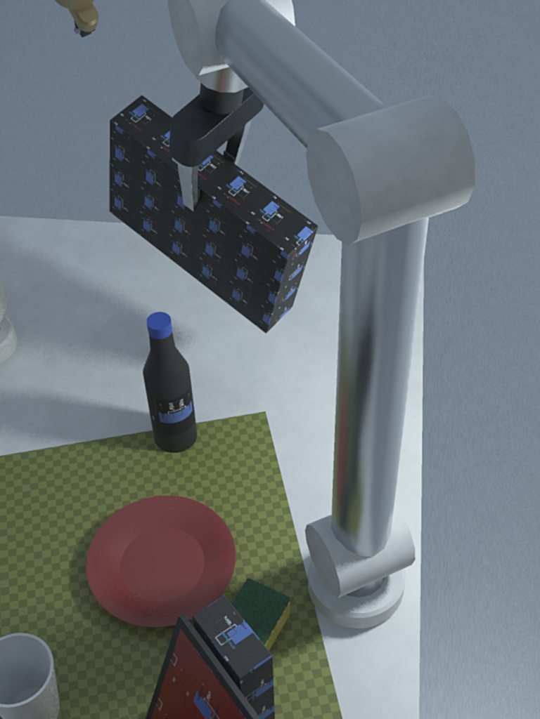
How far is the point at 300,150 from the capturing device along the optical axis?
3012 millimetres

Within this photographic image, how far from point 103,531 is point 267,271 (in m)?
0.39

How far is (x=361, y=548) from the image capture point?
3.655 feet

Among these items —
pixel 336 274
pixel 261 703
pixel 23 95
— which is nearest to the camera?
pixel 261 703

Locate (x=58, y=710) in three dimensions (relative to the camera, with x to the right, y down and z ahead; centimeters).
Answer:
(-23.8, 39.7, 114.4)

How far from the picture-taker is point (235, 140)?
120.9 centimetres

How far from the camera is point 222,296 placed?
1.35 metres

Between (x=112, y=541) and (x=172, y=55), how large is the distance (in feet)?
7.97

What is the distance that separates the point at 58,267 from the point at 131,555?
55.9 cm

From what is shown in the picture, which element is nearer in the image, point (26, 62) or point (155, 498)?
point (155, 498)

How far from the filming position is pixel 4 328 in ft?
4.92

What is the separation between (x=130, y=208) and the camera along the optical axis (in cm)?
135.4

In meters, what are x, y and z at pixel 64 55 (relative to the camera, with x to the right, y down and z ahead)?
(-0.685, -1.015, 3.379)

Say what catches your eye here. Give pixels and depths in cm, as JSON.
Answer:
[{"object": "plate", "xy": [160, 560], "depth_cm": 127.0}, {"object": "bottle", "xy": [169, 388], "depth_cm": 128.2}]

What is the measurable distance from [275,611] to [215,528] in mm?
152

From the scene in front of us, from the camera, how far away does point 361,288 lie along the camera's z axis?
0.83 meters

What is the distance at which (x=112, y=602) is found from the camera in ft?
4.01

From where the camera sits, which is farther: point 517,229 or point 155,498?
point 517,229
